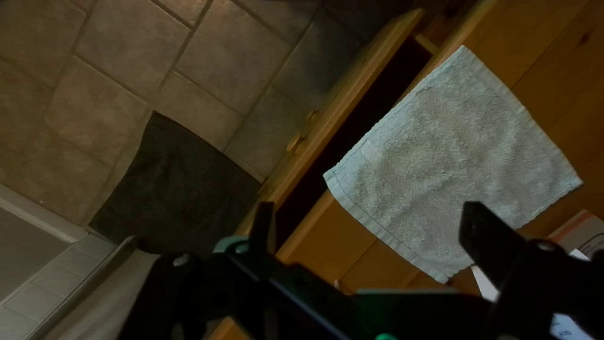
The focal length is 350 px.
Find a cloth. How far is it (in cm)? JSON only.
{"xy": [458, 148], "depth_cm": 41.2}
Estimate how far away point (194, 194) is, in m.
1.397
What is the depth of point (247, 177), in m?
1.373
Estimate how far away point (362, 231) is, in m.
0.456
